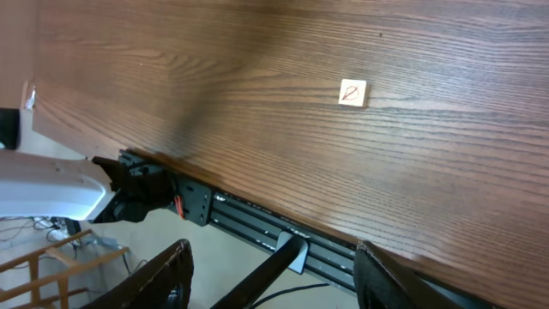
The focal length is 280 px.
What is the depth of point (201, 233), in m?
1.553
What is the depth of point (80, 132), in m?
0.660
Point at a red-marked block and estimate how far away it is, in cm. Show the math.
Location: (353, 93)
Endpoints: (340, 91), (365, 94)
Size in pixels = sqrt((365 - 340)^2 + (94 - 91)^2) = 25 px
True size: about 3.1 cm
Distance from the camera = focal length * true size / size in pixels = 280 * 3.1 / 25 = 34.7 cm
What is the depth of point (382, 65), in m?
0.348
